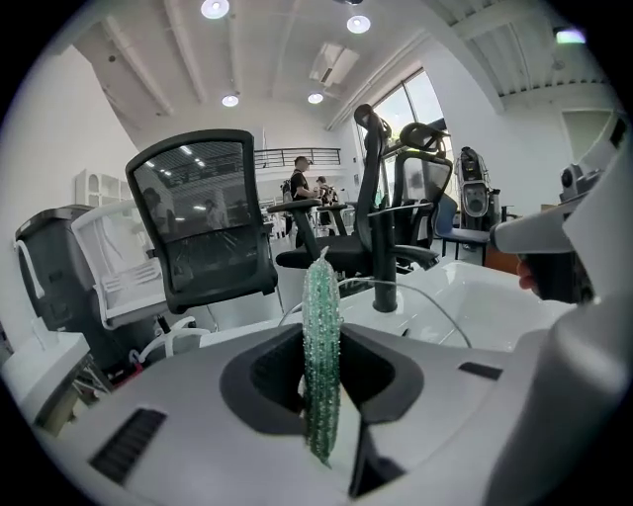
Prompt: Which of point (x=354, y=299) or point (x=363, y=224) is the shorter distance from the camera?
[A] point (x=363, y=224) [B] point (x=354, y=299)
Response: B

Prompt: For this image, determine the depth of point (x=380, y=126).
[A] 29 cm [B] 46 cm
Response: B

Prompt: Work out whether point (x=221, y=222) or point (x=262, y=195) is the more distant one.
[A] point (x=221, y=222) [B] point (x=262, y=195)
Response: B

